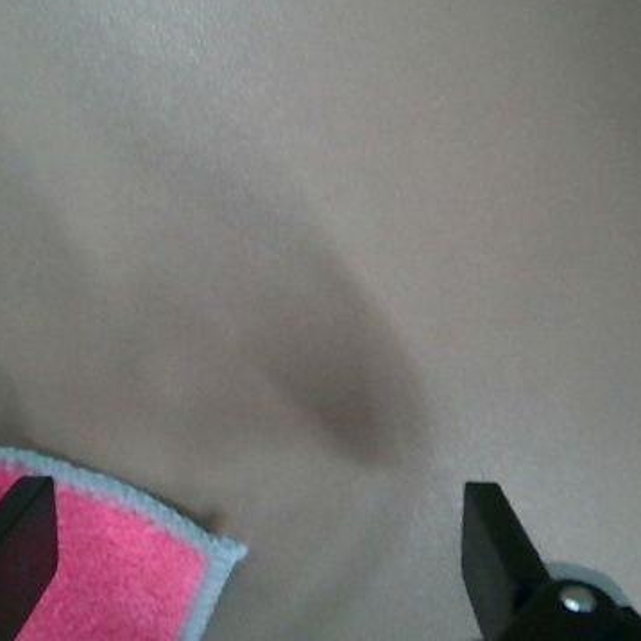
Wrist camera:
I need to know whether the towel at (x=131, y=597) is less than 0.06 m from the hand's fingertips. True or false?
True

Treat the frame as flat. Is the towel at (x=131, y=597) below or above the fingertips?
Below

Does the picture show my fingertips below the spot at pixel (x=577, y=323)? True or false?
True

